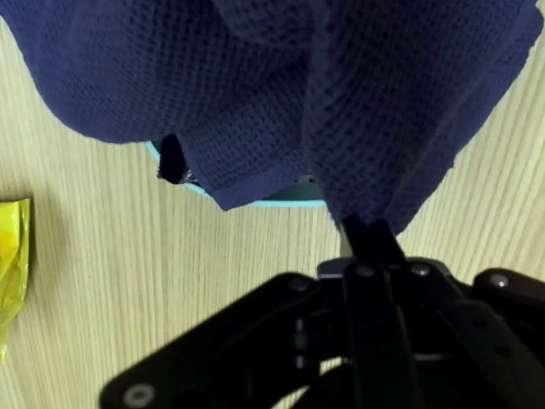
1. I want to know how far pixel x=106, y=163 is from the camera. In inches, please.
12.4 inches
2. From this vantage point, how far off is pixel x=510, y=175 in inches?
11.4 inches
3. If you measured from the camera, how much farther would pixel x=205, y=312 be than pixel x=419, y=391 in inches?
11.1 inches
4. Report the depth value at pixel x=12, y=392. In inches, please.
16.6 inches
5. I wonder if pixel x=457, y=180 is further away from the camera than pixel x=159, y=249. True or false?
false
